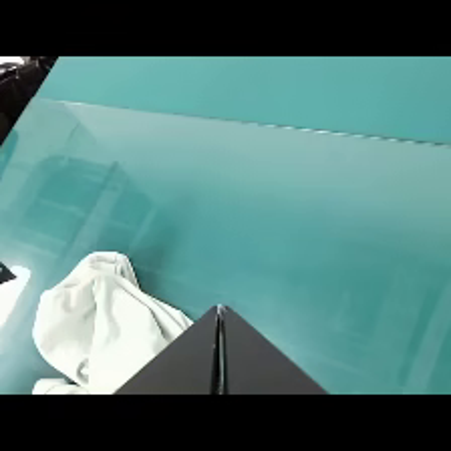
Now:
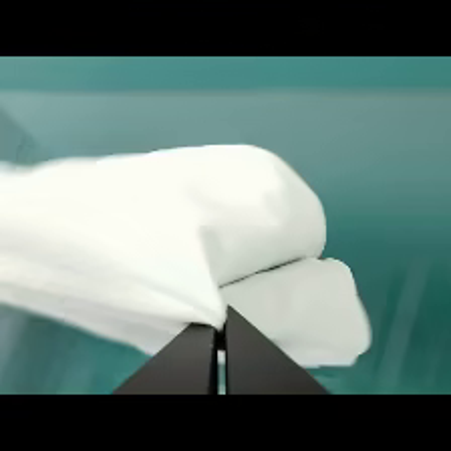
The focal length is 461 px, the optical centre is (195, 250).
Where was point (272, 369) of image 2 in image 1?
on the gripper
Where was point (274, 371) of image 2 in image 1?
on the gripper
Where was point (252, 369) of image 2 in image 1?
on the gripper
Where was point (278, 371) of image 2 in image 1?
on the gripper
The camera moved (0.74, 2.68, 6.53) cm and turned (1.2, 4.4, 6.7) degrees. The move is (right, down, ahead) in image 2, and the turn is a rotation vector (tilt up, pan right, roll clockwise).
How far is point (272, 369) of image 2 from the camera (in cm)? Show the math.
Match in image 1: it moves with the camera, so can't triangulate
Estimated depth ≈ 11.4 cm
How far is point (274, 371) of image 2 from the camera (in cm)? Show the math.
Match in image 1: it moves with the camera, so can't triangulate
Estimated depth ≈ 11.3 cm
